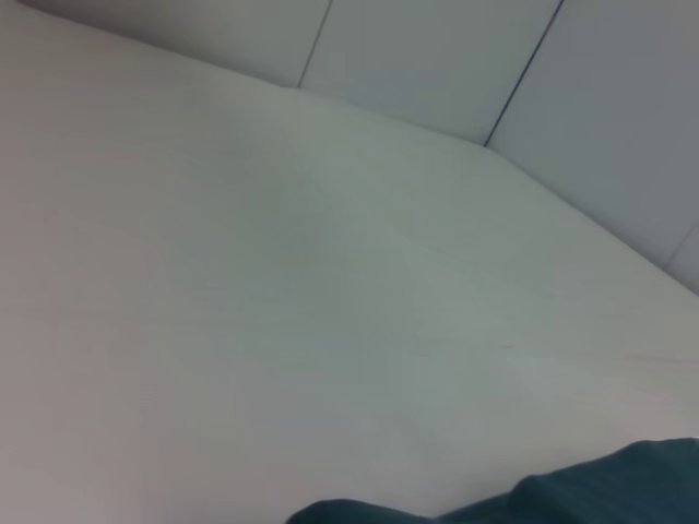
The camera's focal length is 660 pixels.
depth order the blue shirt located at column 612, row 486 vs the point at column 204, row 239 - farther	the point at column 204, row 239
the point at column 125, row 322 range from camera	322 mm
farther of the point at column 379, row 364 and the point at column 189, row 104	the point at column 189, row 104
the point at column 363, row 161 camera range	768 mm
the point at column 117, row 258 depth	370 mm
est. distance the blue shirt located at column 612, row 486 to the point at column 117, row 258	300 mm
the point at column 620, row 242 depth from viewpoint	946 mm
dist the point at column 379, row 364 to the point at column 363, row 161	423 mm
